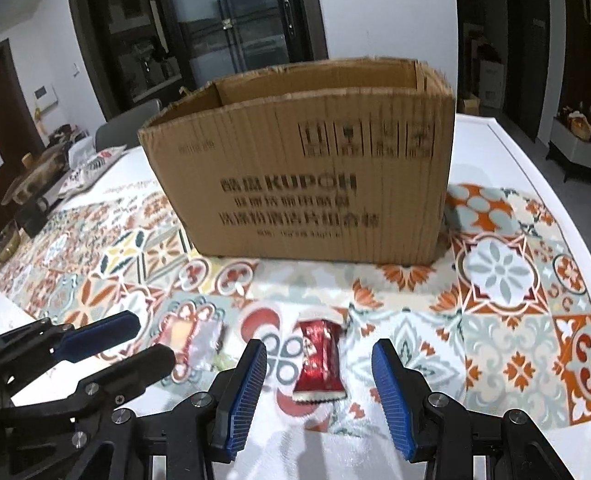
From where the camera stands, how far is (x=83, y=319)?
269mm

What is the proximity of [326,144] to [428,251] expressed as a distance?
11.9cm

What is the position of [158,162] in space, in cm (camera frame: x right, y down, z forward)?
(-11.3, -6.5, 20.9)

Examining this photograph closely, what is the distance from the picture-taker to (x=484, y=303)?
0.19 metres

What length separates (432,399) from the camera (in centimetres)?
6.9

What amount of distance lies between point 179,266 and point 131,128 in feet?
2.66

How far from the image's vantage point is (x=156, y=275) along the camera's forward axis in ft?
0.96

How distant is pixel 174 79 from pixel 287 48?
5.249 ft

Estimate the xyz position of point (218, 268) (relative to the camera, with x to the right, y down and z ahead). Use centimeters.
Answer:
(-7.8, 2.8, 27.8)

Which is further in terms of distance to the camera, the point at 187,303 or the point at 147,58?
the point at 147,58

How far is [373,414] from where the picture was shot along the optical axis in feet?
0.49

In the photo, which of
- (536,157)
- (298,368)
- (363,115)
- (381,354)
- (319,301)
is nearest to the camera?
(381,354)

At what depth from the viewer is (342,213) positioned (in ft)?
0.68

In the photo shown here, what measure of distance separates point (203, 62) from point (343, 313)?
1.66m

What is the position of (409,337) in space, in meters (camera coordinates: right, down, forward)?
(0.082, 0.070, 0.185)

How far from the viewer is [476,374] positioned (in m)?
0.15

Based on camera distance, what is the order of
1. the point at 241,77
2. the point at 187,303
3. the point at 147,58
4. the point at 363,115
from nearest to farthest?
1. the point at 363,115
2. the point at 187,303
3. the point at 241,77
4. the point at 147,58

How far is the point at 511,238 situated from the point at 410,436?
0.26 meters

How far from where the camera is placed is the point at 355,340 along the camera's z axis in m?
0.19

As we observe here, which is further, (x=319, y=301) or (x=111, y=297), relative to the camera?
(x=111, y=297)

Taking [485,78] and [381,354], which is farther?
[485,78]

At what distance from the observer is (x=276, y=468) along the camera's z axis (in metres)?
0.14

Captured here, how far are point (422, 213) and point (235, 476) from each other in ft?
0.73
